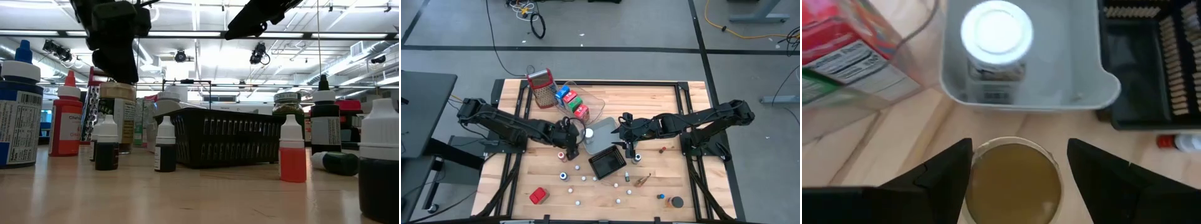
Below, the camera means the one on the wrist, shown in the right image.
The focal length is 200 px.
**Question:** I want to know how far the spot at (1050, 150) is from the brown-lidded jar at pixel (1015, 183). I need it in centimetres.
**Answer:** Looks like 12.3 cm.

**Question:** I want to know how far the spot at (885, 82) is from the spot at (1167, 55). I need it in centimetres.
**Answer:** Looks like 30.3 cm.

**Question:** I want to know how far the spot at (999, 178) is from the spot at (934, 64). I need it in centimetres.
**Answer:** Looks like 17.4 cm.

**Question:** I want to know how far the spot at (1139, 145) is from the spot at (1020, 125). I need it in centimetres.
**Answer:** Looks like 13.9 cm.

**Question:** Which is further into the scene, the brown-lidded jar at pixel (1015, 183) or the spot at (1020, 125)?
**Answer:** The spot at (1020, 125), by depth.

